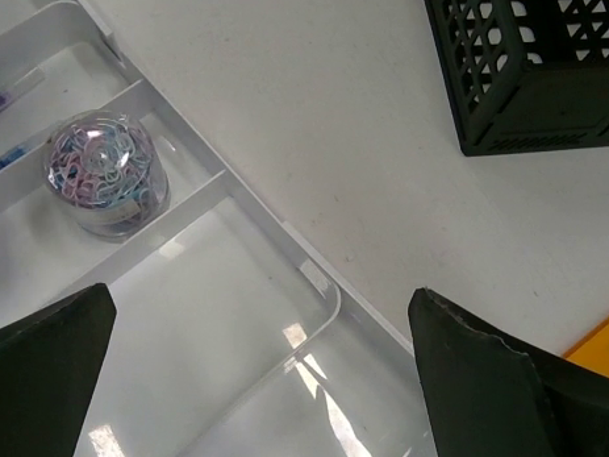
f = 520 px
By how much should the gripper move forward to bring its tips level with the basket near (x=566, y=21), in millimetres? 272 mm forward.
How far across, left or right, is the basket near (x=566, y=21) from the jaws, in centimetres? 20.7 cm right, approximately.
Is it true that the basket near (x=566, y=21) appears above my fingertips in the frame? Yes.
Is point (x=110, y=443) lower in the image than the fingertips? Yes.
